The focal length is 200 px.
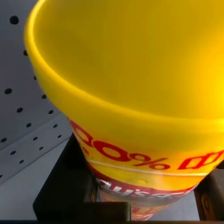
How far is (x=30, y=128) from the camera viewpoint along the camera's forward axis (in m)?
0.226

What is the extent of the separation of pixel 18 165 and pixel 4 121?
2.63 inches

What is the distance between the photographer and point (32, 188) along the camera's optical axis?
0.232 meters

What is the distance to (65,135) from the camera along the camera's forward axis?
270 millimetres

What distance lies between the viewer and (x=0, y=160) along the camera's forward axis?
22.0 cm

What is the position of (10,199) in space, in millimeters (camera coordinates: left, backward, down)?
(109, -225, 95)

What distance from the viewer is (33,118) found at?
223mm

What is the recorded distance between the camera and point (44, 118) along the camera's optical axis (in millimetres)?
233

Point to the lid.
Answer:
(176, 74)

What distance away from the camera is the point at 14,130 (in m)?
0.214

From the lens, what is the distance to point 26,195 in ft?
0.746

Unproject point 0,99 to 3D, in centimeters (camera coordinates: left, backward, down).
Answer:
(9.8, -18.5, -1.1)
